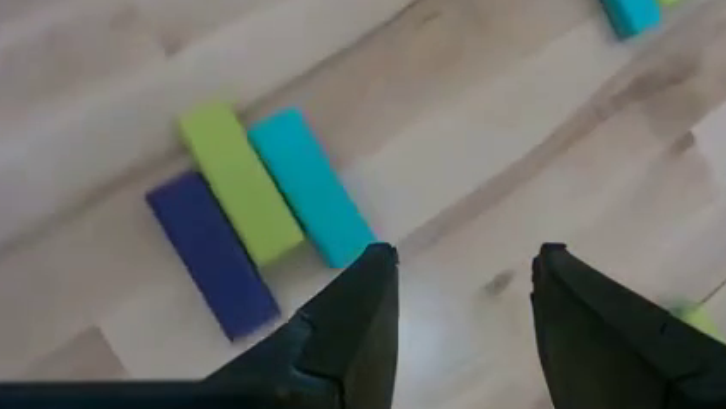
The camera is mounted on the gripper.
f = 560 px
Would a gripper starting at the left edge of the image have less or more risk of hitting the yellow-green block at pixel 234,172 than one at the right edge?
more
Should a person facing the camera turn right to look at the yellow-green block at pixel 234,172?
yes
